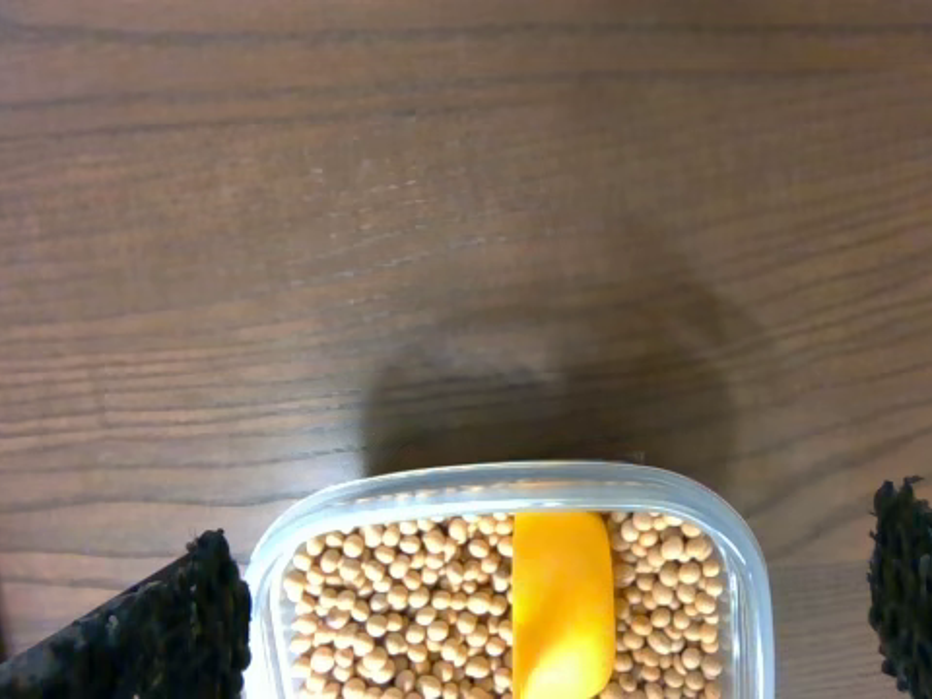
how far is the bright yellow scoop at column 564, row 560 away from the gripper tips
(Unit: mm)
About 99mm
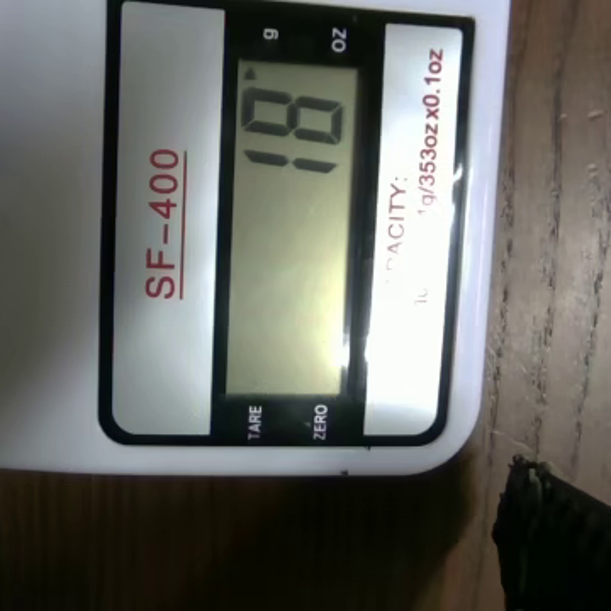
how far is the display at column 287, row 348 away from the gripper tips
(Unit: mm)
About 29mm
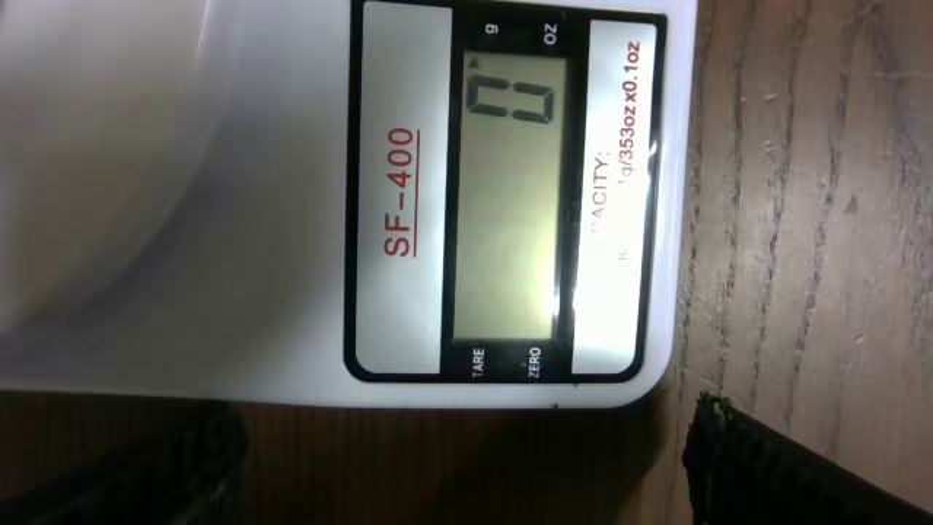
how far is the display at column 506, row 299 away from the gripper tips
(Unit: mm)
About 29mm
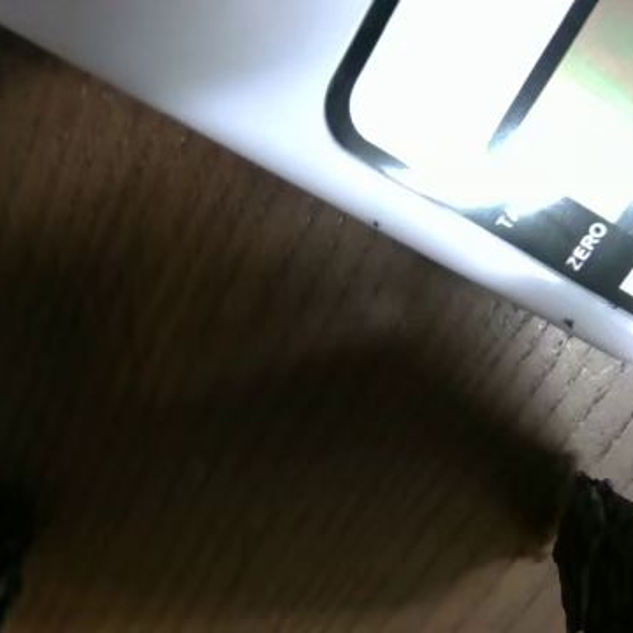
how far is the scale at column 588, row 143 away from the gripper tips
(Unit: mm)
About 70mm
